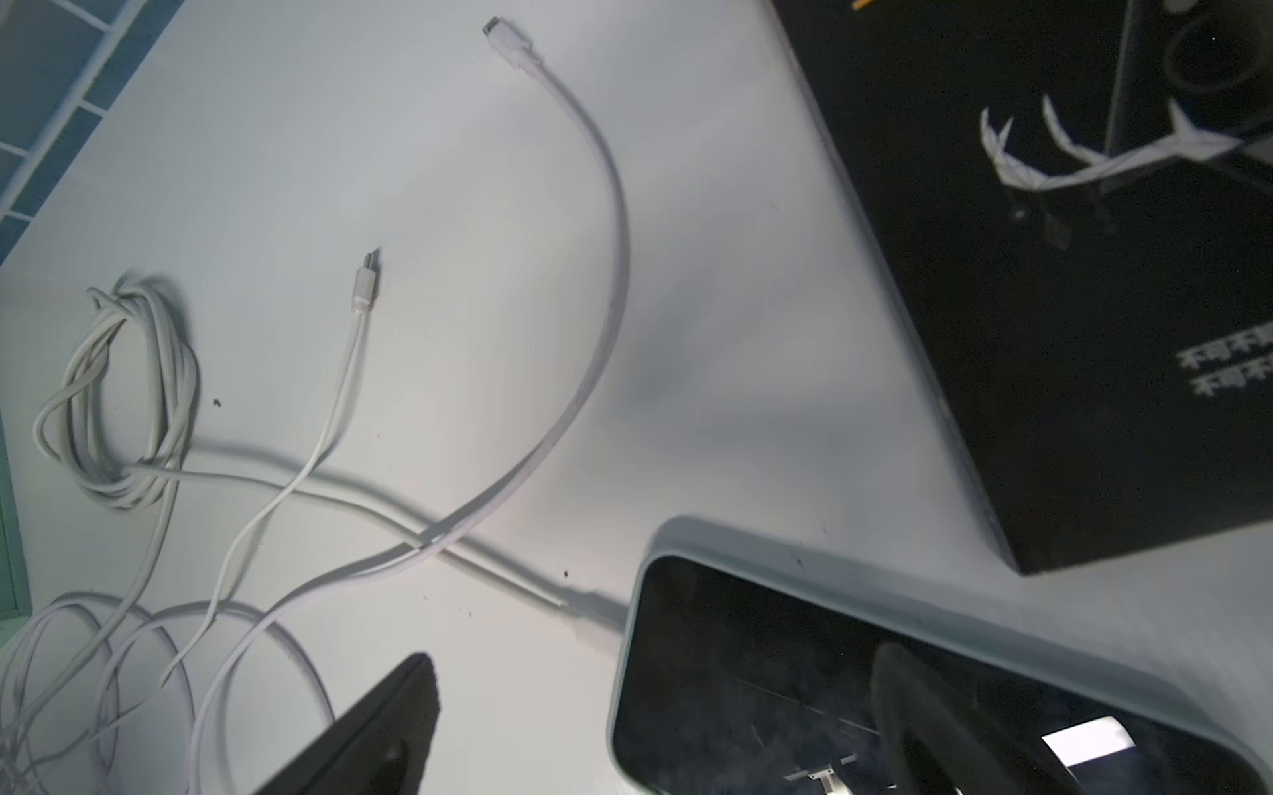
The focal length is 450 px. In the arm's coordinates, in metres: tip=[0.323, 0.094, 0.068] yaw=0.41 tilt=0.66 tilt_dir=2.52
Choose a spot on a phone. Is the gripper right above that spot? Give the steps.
Phone: at (757, 654)
Spot straight below the gripper: (705, 592)
Error right in the image ≈ 0.015 m
Error up in the image ≈ -0.015 m
Image right, in the arm's axes = (cos(yaw), sin(yaw)) = (cos(0.41), sin(0.41)) = (0.917, 0.399)
Image up, in the arm's axes = (-sin(yaw), cos(yaw)) = (-0.399, 0.917)
Move = error right · image right + error up · image up = 0.015 · (0.917, 0.399) + (-0.015) · (-0.399, 0.917) = (0.020, -0.008) m
Goal = tip + move = (0.323, 0.094) + (0.020, -0.008) = (0.343, 0.086) m
Length of the move = √(0.020² + (-0.008)²) = 0.022 m
Lined up (within 0.02 m)? 0.022 ≥ 0.02, so no
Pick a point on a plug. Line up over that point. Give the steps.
Plug: at (591, 611)
Spot straight below the gripper: (705, 592)
Error right in the image ≈ -0.044 m
Error up in the image ≈ -0.011 m
Image right, in the arm's axes = (cos(yaw), sin(yaw)) = (cos(0.41), sin(0.41)) = (0.917, 0.399)
Image up, in the arm's axes = (-sin(yaw), cos(yaw)) = (-0.399, 0.917)
Move = error right · image right + error up · image up = -0.044 · (0.917, 0.399) + (-0.011) · (-0.399, 0.917) = (-0.036, -0.028) m
Goal = tip + move = (0.323, 0.094) + (-0.036, -0.028) = (0.287, 0.066) m
Length of the move = √((-0.036)² + (-0.028)²) = 0.046 m
Lined up to begin with (within 0.02 m)? 0.046 ≥ 0.02, so no
